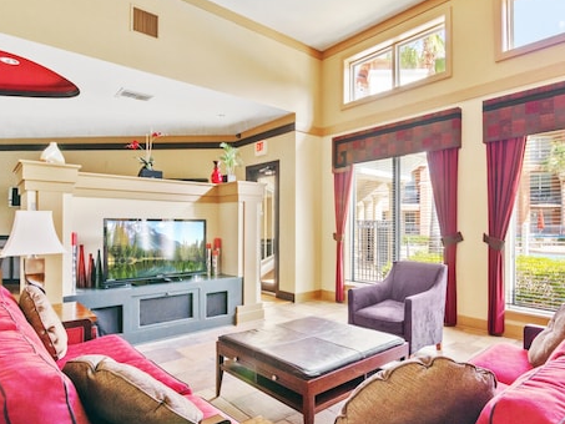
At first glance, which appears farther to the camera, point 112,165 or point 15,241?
point 112,165

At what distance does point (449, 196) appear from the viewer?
433 centimetres

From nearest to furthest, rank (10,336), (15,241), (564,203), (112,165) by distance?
(10,336) < (15,241) < (564,203) < (112,165)

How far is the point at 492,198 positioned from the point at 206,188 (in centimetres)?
329

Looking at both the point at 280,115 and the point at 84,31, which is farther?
the point at 280,115

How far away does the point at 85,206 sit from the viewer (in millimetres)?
4075

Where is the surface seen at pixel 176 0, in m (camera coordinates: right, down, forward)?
(-1.22, -2.46, 4.66)

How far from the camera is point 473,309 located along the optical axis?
412 centimetres

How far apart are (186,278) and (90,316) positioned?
1604mm

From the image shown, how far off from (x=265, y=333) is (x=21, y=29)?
3.53m

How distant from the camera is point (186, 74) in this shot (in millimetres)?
4700

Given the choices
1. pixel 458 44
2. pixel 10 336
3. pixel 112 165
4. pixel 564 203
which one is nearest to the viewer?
pixel 10 336

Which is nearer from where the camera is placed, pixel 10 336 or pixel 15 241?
pixel 10 336

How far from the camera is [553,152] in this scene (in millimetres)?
3649

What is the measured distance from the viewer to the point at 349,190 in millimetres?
5665

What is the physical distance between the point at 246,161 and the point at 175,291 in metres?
3.35

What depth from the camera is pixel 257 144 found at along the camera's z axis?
6.60 m

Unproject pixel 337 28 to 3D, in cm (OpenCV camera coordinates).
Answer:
(80, -262, 548)

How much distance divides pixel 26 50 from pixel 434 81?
4390mm

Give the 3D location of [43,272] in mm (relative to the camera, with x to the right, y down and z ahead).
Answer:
(-2071, 535, 3478)

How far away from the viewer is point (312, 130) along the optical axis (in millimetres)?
6036

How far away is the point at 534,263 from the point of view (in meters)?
3.79

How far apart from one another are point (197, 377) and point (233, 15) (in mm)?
4410
